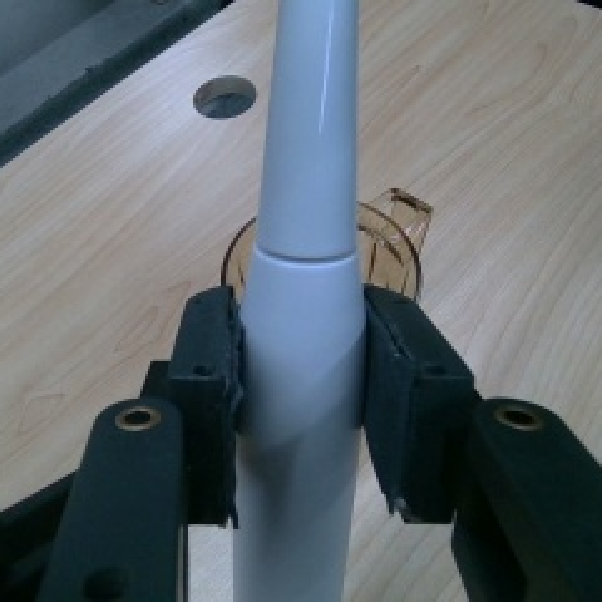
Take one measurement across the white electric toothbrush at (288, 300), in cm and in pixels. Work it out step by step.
Physical span ≈ 2.0 cm
Endpoints: (244, 299), (362, 303)
Span in the image = sqrt((362 - 244)^2 + (303 - 299)^2) = 118 px
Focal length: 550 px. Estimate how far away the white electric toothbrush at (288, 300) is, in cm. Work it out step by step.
Depth = focal length * physical span / span in the image = 550 * 2.0 / 118 = 9.3 cm
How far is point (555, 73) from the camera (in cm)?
39.2
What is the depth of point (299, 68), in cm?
8.0
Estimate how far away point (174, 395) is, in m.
0.076
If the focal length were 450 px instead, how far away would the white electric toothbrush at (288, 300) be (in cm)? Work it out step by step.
Depth = focal length * physical span / span in the image = 450 * 2.0 / 118 = 7.6 cm
